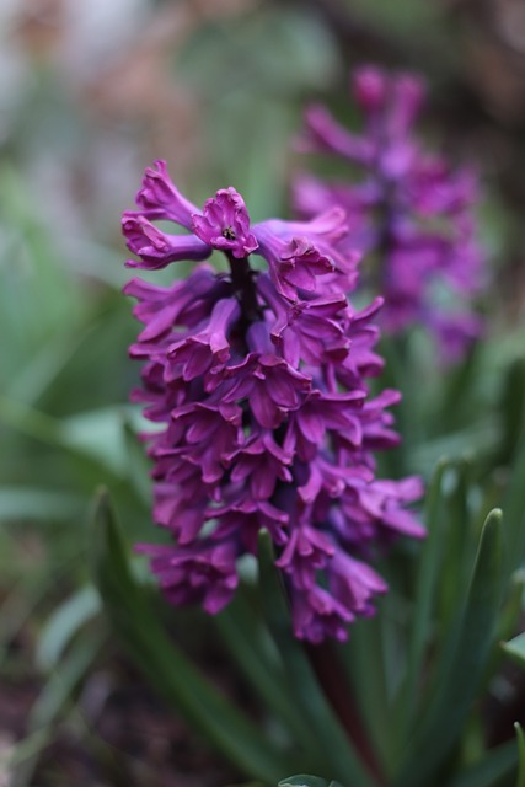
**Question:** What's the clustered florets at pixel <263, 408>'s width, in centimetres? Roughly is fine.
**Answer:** 6

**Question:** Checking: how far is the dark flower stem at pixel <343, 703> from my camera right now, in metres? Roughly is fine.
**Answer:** 0.41

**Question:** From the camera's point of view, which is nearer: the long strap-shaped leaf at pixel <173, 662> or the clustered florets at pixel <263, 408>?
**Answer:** clustered florets

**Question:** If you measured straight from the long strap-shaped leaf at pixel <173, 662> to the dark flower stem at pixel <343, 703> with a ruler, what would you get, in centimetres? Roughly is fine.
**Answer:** 5

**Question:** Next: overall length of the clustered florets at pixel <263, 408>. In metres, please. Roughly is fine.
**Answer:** 0.12

